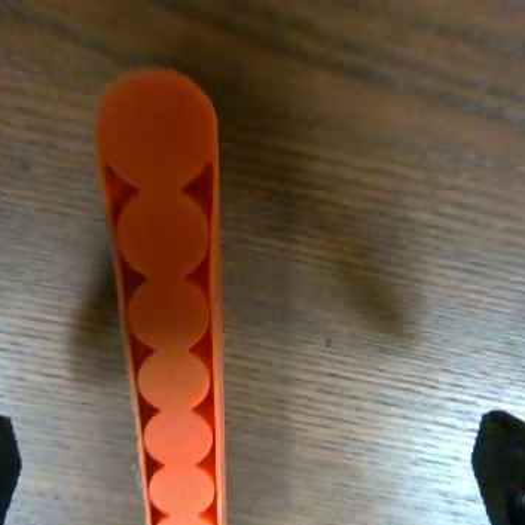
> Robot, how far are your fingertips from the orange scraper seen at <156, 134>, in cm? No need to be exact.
That's about 6 centimetres.
